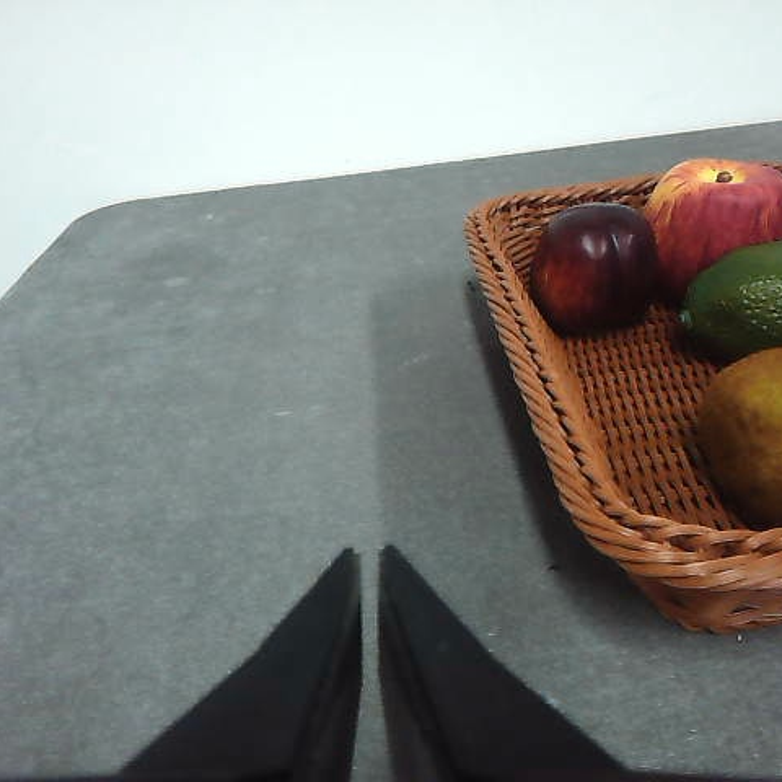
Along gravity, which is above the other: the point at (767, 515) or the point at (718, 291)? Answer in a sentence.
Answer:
It's the point at (718, 291).
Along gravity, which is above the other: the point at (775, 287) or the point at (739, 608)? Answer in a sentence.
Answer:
The point at (775, 287) is higher.
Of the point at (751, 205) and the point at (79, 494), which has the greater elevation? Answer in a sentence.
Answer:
It's the point at (751, 205).
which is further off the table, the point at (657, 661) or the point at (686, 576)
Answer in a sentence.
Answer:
The point at (686, 576) is higher.
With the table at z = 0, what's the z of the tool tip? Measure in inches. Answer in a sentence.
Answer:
The tips are 4.6 inches up.
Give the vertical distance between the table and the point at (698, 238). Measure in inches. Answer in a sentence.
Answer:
It's 2.3 inches up.
